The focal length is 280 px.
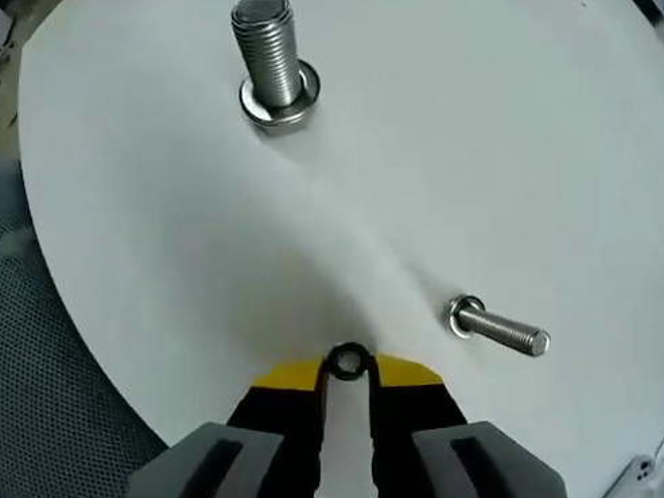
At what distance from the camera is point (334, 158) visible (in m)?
0.129

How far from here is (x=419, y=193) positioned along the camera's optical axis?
13.0 centimetres

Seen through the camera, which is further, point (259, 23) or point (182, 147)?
point (182, 147)

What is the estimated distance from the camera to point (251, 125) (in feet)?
0.419

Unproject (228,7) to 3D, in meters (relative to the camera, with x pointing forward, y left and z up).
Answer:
(0.129, 0.070, 0.159)

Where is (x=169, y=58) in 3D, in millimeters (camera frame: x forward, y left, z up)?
(127, 103, 117)

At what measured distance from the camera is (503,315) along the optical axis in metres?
0.130

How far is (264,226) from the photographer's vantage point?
0.415 feet

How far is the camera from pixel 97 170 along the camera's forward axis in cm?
12.3

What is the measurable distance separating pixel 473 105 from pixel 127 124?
0.665 feet

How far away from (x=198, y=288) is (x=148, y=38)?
17.7cm

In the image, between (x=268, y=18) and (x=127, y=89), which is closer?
(x=268, y=18)

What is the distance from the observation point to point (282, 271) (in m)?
0.126

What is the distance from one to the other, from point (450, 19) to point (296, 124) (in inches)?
5.38

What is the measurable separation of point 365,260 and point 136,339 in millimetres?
129

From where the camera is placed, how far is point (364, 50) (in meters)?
0.131

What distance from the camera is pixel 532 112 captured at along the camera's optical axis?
0.135 m

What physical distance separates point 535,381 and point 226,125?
231mm

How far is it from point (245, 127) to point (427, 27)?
0.431ft

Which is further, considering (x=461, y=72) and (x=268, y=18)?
(x=461, y=72)

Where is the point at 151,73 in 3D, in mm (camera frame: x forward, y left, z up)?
(126, 114, 108)
